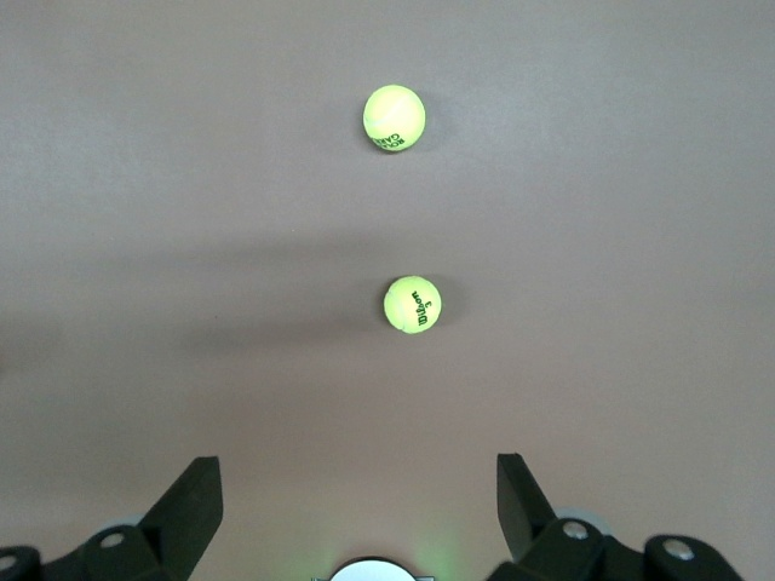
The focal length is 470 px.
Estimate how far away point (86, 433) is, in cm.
65.3
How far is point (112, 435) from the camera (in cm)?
65.3
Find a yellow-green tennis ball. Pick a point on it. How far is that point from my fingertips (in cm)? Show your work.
Where the fingertips would meet: at (359, 462), depth ≈ 16.4 cm
Yellow-green tennis ball: at (413, 299), depth ≈ 53.9 cm
Forward = object depth - fingertip depth = 53.9 - 16.4 = 37.5 cm
Right of the fingertips ≈ 3.7 cm
Down from the fingertips ≈ -5.2 cm
Total distance = √(forward² + right² + down²) = √(37.5² + 3.7² + (-5.2)²) = 38.0 cm
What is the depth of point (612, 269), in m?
0.588
